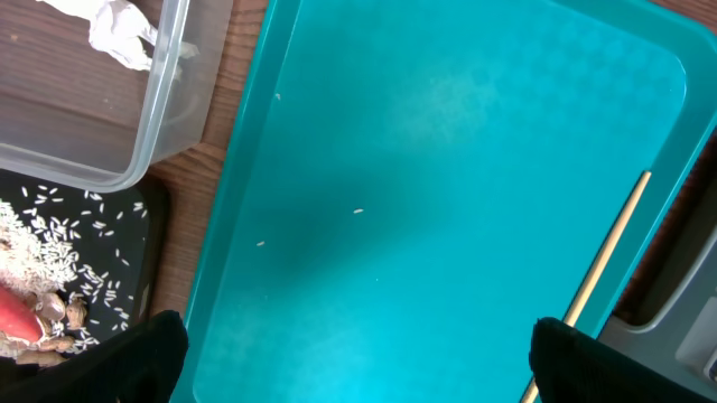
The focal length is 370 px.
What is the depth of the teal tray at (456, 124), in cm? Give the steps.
Actual size ≈ 31.8 cm
Opposite edges: (216, 201), (671, 201)
Apparent size = 671 - 216 = 455 px
Depth = focal length · actual size / apparent size = 370 · 31.8 / 455 = 25.9 cm
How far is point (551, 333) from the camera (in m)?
0.087
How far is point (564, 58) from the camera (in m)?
0.244
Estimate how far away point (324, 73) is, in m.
0.241
